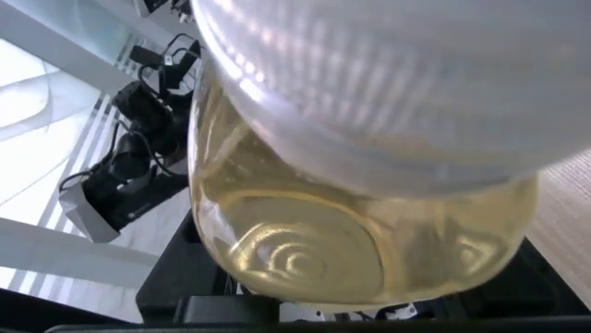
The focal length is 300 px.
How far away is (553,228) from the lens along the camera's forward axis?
0.975 feet

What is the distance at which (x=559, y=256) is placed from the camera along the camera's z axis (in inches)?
11.23

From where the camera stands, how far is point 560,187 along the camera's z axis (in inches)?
12.07
